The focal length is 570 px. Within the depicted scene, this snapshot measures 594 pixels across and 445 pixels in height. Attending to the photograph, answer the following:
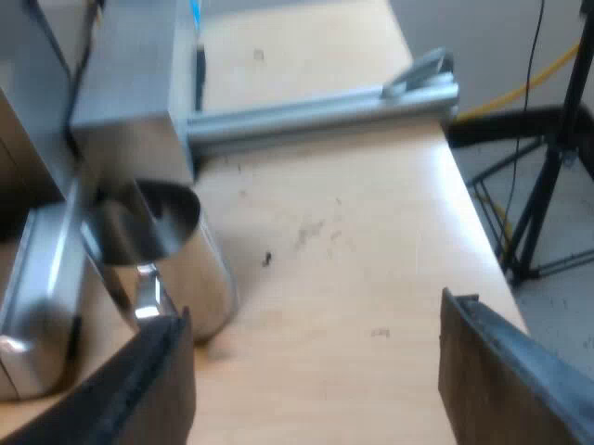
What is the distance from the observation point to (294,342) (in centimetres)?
37.8

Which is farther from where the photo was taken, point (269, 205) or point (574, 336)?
point (574, 336)

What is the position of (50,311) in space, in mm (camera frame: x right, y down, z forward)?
(-161, 50, 361)

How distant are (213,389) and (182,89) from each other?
0.29 meters

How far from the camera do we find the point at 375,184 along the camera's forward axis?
1.564 ft

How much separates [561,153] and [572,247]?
44.6 cm

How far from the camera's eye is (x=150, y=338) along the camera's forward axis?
0.10m

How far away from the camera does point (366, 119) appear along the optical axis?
512 millimetres

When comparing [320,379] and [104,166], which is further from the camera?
[104,166]

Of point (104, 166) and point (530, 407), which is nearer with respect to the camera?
point (530, 407)

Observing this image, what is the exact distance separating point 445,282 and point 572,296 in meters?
1.00

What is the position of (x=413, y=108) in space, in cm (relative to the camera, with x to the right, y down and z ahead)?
(9.7, -11.1, 51.0)

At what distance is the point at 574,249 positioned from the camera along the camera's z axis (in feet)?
4.46

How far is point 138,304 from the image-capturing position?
0.31 metres

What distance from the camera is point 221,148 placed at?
0.52 m

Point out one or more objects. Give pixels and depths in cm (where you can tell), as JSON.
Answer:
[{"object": "yellow cable", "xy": [522, 90]}, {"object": "shiny metal jug", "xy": [181, 255], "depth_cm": 32.6}]

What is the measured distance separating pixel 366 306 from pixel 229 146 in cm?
21.1

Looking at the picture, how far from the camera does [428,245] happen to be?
424 millimetres
